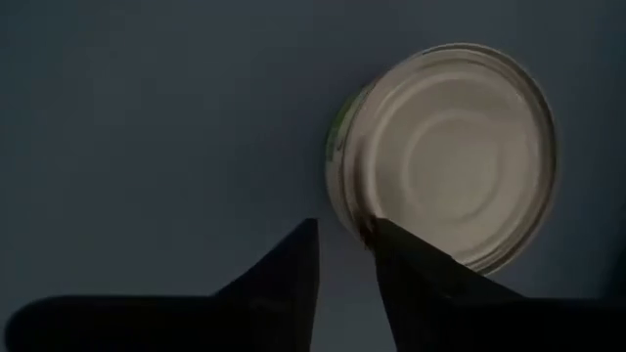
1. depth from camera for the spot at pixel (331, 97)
13.2 centimeters.
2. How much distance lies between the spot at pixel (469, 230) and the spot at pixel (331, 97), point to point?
7.5 centimeters.
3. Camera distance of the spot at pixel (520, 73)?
11.3 centimeters.
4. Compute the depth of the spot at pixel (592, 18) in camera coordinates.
15.5 centimeters.
